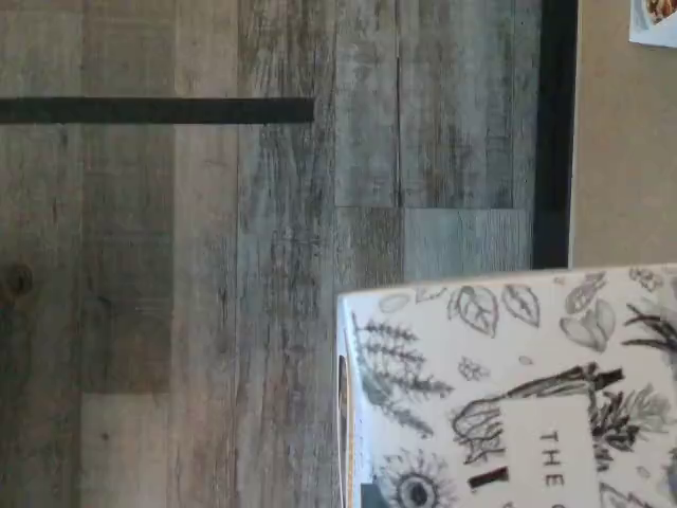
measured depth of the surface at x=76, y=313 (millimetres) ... 466
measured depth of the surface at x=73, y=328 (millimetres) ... 466
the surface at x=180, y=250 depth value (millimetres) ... 470
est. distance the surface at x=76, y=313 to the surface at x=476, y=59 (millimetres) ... 349
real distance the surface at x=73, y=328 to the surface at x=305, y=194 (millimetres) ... 195
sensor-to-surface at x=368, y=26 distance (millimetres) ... 474
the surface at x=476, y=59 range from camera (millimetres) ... 478
